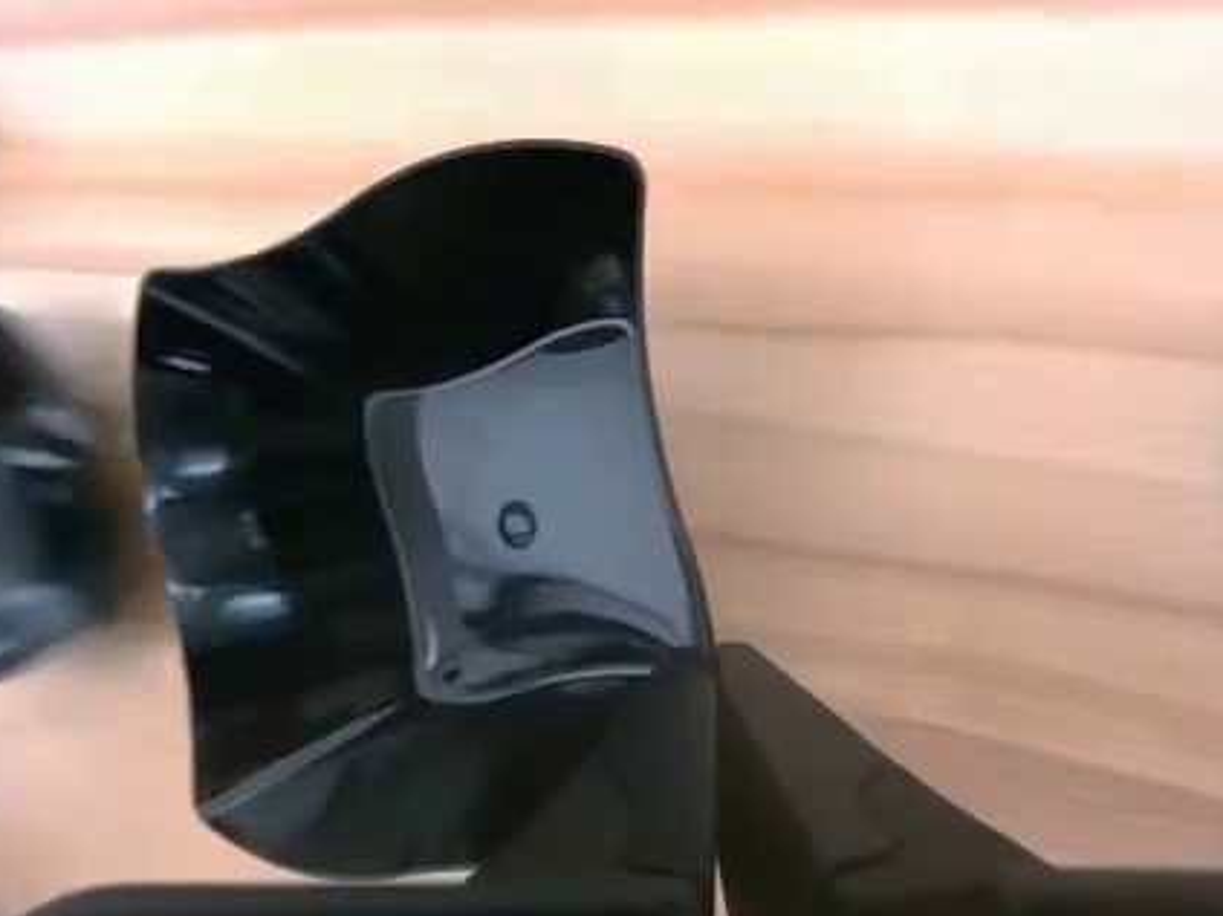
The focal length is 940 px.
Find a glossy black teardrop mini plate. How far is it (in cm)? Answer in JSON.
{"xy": [412, 515], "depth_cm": 16.1}
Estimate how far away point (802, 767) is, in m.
0.074
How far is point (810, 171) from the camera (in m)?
0.164
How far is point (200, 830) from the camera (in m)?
0.233
